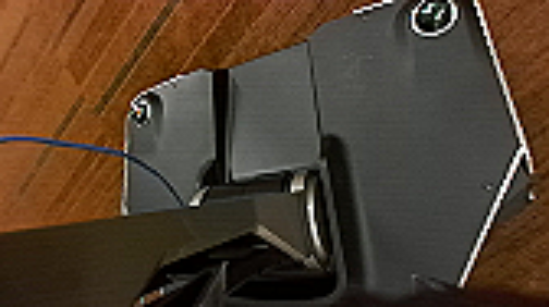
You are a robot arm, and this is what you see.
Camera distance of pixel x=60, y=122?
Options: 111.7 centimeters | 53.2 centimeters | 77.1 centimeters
111.7 centimeters
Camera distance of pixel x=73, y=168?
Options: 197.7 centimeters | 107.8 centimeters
107.8 centimeters
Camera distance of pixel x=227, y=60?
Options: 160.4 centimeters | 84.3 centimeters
84.3 centimeters
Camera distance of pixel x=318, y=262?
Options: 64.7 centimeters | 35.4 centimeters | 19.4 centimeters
35.4 centimeters
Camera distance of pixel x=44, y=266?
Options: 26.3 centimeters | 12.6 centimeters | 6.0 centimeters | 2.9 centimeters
12.6 centimeters
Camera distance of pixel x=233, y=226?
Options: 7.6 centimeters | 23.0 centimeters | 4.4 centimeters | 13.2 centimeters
23.0 centimeters
